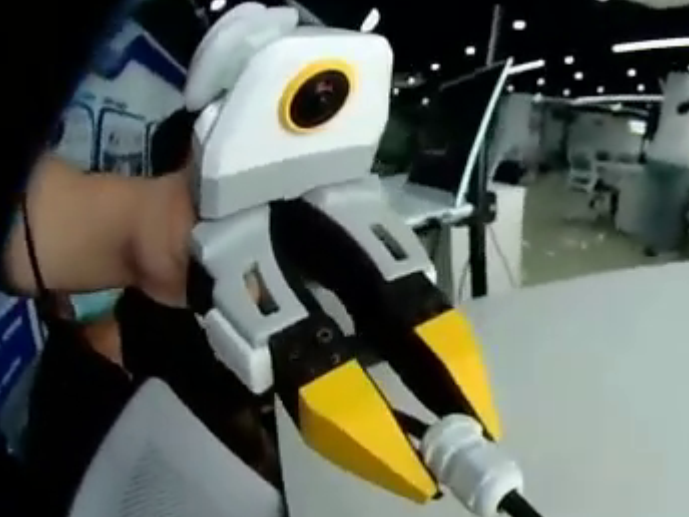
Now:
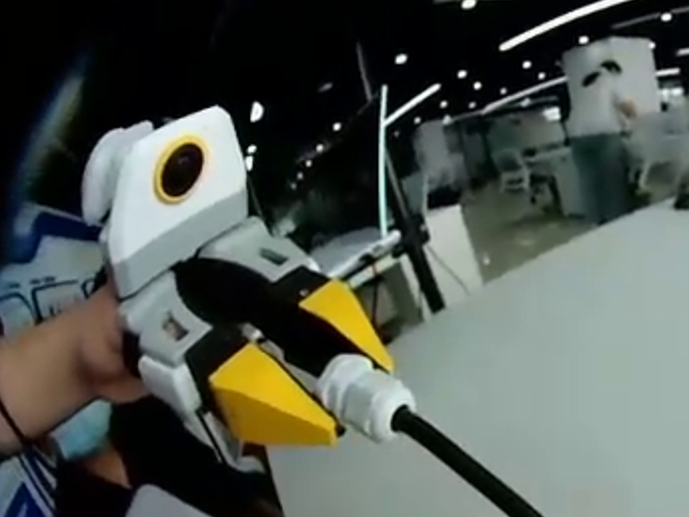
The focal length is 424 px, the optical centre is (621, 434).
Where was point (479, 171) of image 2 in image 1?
[550, 157]
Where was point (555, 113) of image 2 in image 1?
[640, 127]
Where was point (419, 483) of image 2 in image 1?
hidden
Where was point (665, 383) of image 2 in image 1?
[685, 448]
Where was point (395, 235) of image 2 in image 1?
[467, 208]
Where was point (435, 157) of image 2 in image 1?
[514, 130]
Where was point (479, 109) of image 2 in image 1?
[571, 98]
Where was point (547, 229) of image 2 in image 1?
[595, 237]
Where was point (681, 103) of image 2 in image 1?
out of view
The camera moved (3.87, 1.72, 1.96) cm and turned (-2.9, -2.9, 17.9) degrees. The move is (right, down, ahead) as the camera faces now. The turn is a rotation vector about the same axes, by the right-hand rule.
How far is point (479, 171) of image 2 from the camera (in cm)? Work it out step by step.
In image 1: (550, 157)
Lens distortion: too large to triangulate
Depth: about 444.8 cm
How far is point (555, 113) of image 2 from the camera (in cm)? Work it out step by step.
In image 1: (640, 127)
Lens distortion: too large to triangulate
Depth: about 400.2 cm
